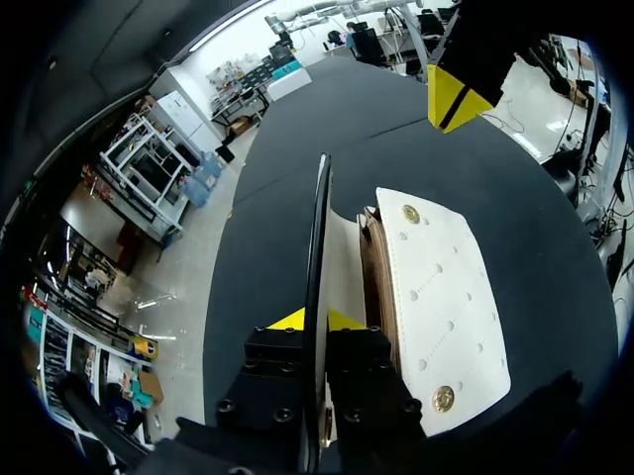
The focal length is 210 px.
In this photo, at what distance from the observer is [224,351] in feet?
0.980

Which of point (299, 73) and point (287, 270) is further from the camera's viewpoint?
point (299, 73)

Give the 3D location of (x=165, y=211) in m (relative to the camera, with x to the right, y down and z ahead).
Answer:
(-2.575, -0.417, 2.896)

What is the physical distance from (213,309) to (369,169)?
1.355 ft

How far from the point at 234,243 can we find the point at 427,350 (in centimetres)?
43.7

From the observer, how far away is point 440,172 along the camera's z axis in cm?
29.7

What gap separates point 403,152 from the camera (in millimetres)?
362

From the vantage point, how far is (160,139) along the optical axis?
9.348 ft

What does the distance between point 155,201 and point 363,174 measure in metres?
3.532

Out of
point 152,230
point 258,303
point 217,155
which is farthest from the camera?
point 217,155

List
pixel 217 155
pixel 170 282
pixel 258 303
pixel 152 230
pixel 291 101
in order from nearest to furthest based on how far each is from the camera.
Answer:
pixel 258 303 → pixel 291 101 → pixel 170 282 → pixel 152 230 → pixel 217 155

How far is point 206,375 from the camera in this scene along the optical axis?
28.3 cm

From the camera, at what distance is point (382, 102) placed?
0.525 meters

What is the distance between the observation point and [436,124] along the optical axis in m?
0.103

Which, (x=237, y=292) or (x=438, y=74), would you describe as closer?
(x=438, y=74)

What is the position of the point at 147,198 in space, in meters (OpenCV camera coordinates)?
(-2.510, -0.552, 2.319)

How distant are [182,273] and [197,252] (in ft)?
1.142

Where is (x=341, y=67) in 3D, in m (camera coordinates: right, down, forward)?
(0.173, -1.188, 1.125)

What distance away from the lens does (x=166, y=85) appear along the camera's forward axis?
10.533 ft

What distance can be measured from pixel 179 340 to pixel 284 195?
6.900 ft

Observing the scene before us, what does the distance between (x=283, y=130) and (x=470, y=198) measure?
70.2 centimetres

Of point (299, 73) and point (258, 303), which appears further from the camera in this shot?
point (299, 73)

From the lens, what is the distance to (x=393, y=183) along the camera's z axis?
33.2cm
